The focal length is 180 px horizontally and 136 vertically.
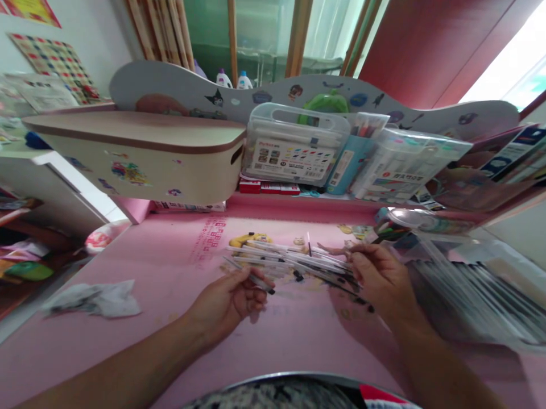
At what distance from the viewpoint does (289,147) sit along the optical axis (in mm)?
295

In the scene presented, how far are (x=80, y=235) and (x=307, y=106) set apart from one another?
1600mm

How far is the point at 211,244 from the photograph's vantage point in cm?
39.7

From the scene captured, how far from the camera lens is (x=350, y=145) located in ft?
0.95

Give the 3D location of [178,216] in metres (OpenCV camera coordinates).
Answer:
(-0.245, 0.042, 0.465)

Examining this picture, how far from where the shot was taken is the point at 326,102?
0.29 m

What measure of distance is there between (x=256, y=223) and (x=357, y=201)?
253 mm

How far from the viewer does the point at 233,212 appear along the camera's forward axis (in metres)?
0.49

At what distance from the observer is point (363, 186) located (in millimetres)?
321

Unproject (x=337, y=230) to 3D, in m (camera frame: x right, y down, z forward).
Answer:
(0.171, 0.092, 0.464)

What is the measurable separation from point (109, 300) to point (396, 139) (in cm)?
53.1

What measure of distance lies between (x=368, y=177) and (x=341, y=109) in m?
0.16

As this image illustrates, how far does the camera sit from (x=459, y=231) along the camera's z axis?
0.38 metres

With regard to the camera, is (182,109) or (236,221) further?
(236,221)

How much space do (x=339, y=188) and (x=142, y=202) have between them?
1.474 feet

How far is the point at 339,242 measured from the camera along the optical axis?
430 mm

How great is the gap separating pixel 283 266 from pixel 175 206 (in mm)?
353

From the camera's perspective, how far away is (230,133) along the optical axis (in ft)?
0.82

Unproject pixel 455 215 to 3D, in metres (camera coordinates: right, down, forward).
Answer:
(0.385, 0.030, 0.364)
